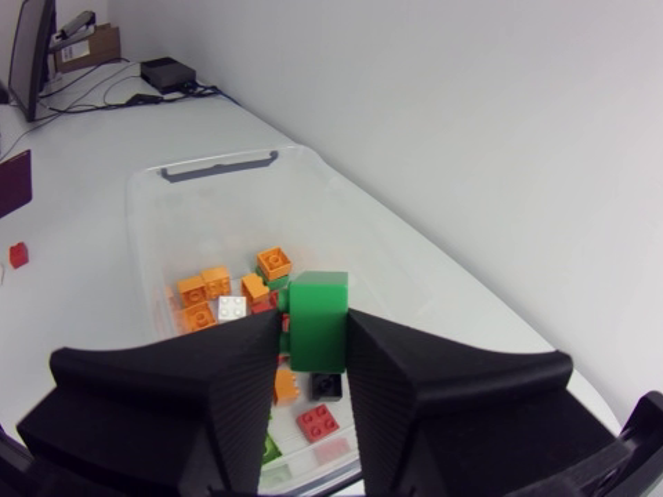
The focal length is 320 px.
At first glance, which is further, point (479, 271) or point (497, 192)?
point (479, 271)

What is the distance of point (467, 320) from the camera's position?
1.407ft

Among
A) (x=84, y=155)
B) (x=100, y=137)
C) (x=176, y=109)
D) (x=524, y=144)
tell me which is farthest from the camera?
(x=176, y=109)

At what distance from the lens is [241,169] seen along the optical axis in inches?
11.73

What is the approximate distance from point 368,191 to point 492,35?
0.370 meters

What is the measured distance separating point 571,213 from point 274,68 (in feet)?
2.145

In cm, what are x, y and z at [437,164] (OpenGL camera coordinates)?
(17.2, 13.3, -47.7)

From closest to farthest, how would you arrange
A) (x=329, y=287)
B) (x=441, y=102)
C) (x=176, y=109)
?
(x=329, y=287)
(x=441, y=102)
(x=176, y=109)

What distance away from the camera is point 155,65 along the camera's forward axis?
2.525ft

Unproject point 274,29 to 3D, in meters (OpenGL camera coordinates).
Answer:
(-0.122, 0.483, -0.565)

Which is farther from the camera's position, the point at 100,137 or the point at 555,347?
the point at 100,137

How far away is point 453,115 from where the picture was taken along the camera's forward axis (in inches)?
16.44

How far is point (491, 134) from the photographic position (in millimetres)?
392

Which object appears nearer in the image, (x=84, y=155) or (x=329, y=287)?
(x=329, y=287)

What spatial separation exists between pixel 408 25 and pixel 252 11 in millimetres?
423

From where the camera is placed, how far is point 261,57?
2.066 ft

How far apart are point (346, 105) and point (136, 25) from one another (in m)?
1.462

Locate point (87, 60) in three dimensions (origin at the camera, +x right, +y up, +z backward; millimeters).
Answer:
(-1534, 1179, -1262)

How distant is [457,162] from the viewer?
450 mm

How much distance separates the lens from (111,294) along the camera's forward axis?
0.331 meters

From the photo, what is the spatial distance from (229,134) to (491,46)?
0.544 m

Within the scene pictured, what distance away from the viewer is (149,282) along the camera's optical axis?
7.21 inches

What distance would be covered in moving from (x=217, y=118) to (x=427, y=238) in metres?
0.556
